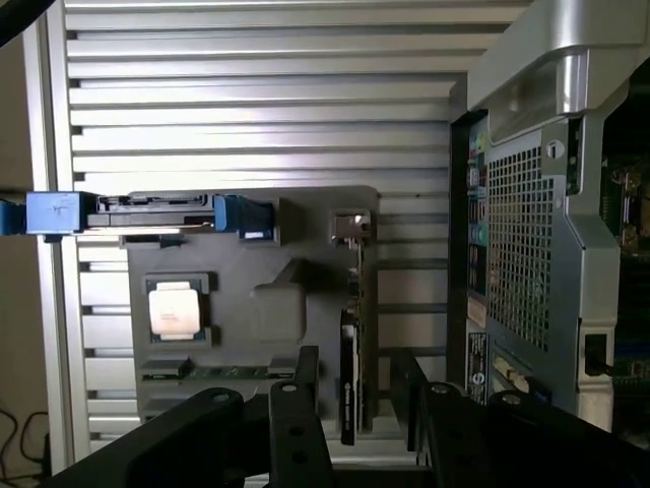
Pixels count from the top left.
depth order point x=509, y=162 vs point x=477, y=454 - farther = Point x=509, y=162.
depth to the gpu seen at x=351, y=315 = 281mm.
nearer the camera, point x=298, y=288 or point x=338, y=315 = Point x=298, y=288.
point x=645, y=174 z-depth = 319mm.
